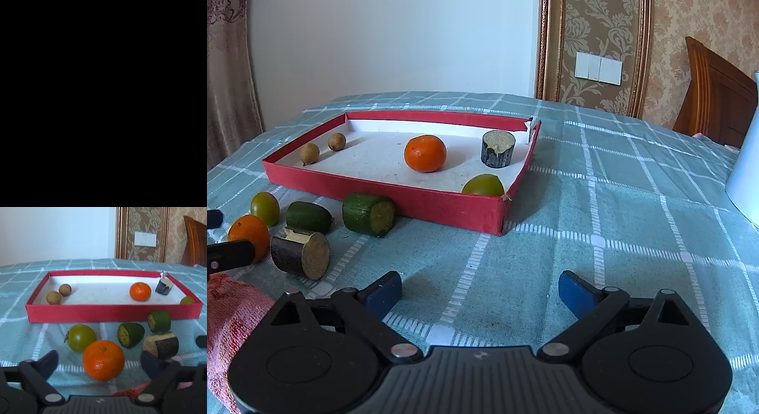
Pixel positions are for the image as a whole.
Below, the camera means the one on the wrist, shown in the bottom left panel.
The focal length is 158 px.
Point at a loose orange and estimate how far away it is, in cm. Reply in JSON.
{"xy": [103, 360], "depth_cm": 14.7}
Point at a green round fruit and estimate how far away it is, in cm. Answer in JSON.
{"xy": [81, 338], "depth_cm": 18.2}
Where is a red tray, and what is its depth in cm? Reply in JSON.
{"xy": [112, 312], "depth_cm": 24.2}
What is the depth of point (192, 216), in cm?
100.0
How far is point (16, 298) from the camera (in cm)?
32.6
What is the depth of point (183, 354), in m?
0.191
